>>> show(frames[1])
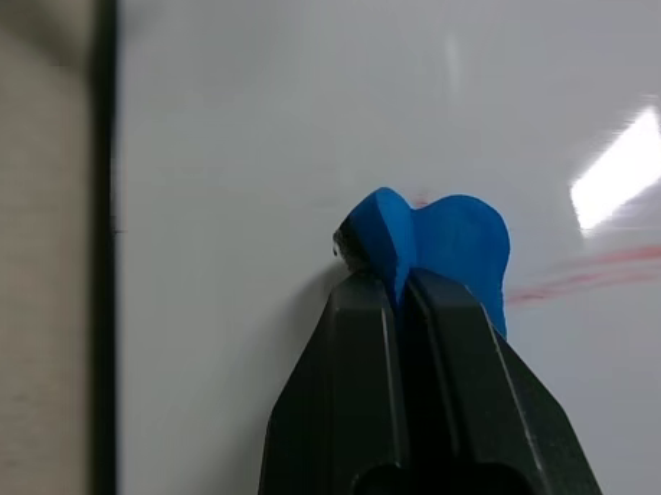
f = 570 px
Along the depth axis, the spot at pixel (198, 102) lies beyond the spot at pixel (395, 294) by 4.4 cm.
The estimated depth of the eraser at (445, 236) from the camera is 10.3 cm.
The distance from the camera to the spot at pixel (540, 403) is 6.6 cm.
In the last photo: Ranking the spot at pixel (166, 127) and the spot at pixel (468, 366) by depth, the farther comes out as the spot at pixel (166, 127).
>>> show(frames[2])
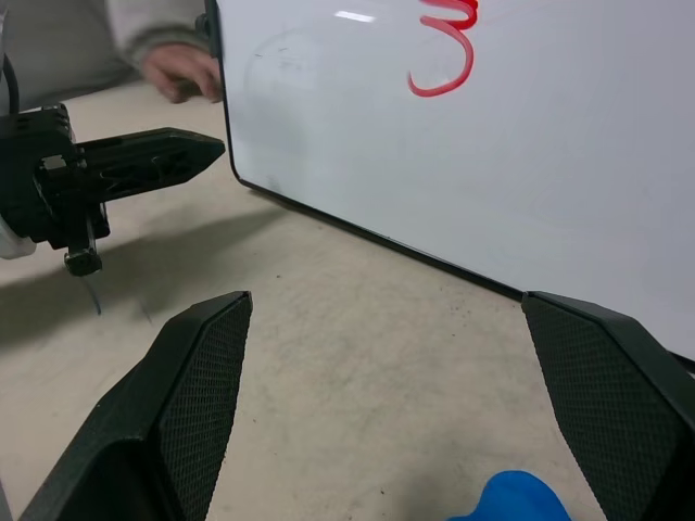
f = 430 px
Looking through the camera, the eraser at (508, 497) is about 11.3 cm away.
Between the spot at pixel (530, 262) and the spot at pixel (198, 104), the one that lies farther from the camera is the spot at pixel (198, 104).
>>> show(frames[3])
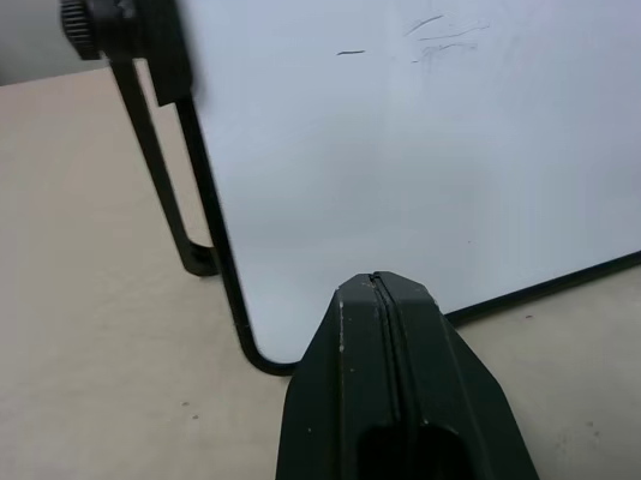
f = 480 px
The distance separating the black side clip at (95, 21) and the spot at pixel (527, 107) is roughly 11.2 cm.
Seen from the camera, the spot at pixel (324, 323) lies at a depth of 7.9 cm.
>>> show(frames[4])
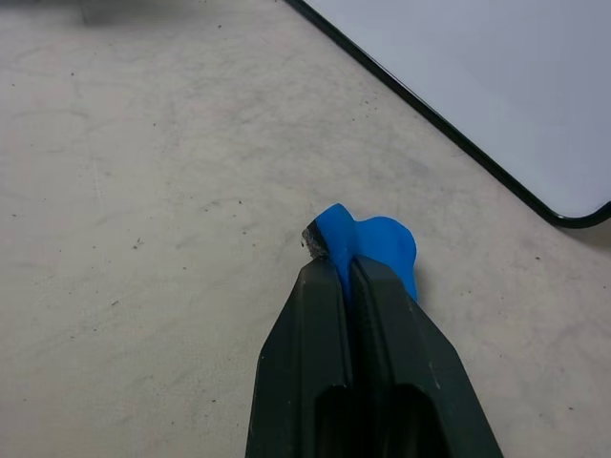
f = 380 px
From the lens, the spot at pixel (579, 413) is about 11.1 cm away.
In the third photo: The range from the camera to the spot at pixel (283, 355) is 13.9 cm.
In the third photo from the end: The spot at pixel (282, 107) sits 24.5 cm from the camera.
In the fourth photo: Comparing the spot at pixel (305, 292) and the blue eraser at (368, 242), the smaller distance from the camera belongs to the spot at pixel (305, 292).
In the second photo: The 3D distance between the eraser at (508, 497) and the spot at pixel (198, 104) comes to 48.7 cm.
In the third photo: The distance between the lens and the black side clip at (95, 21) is 10.0 cm.
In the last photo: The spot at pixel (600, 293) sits 14.1 cm from the camera.
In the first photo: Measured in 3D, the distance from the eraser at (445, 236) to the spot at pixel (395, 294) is 2.2 cm.
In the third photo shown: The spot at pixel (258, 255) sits 12.7 cm from the camera.
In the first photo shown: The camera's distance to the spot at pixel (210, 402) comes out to 10.4 cm.
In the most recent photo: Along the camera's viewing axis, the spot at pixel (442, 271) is 13.5 cm out.
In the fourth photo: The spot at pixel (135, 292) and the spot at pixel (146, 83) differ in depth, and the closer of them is the spot at pixel (135, 292).
